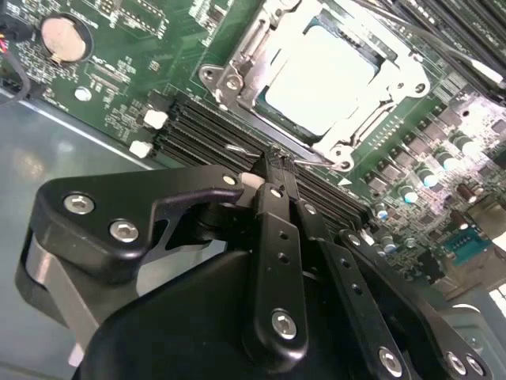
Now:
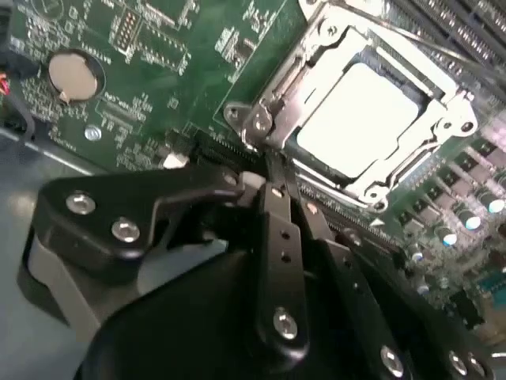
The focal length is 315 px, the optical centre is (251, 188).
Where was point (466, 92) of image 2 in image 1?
[416, 54]
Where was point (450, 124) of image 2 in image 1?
[402, 84]
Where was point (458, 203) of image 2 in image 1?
[418, 162]
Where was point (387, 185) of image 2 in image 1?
[351, 144]
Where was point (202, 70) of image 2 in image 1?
[179, 34]
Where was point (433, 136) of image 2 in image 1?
[390, 97]
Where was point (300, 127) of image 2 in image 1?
[268, 87]
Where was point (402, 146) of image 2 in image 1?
[361, 106]
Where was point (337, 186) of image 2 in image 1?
[305, 145]
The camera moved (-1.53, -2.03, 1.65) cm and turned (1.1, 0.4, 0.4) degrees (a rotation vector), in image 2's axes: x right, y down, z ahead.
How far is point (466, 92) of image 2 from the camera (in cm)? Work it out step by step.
In image 1: (416, 54)
Lens distortion: small
Corrected for the turn = (416, 54) rotated by (-1.1, -0.4, -0.4) degrees = (411, 60)
Parallax in x = 411 - 466 = -55 px
Pixels from centre = 411 - 251 = 160 px
Depth = (focal length * move right - pixels from centre * move ahead) / parallax = (315 * (-1.53) - 160 * 1.65) / (-55) = (-481.95 - 264) / (-55) = -745.95 / (-55) = 13.6 cm
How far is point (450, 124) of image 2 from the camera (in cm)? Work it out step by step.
In image 1: (402, 84)
Lens distortion: small
Corrected for the turn = (402, 84) rotated by (-1.1, -0.4, -0.4) degrees = (398, 90)
Parallax in x = 398 - 450 = -52 px
Pixels from centre = 398 - 251 = 147 px
Depth = (focal length * move right - pixels from centre * move ahead) / parallax = (315 * (-1.53) - 147 * 1.65) / (-52) = (-481.95 - 242.55) / (-52) = -724.5 / (-52) = 13.9 cm
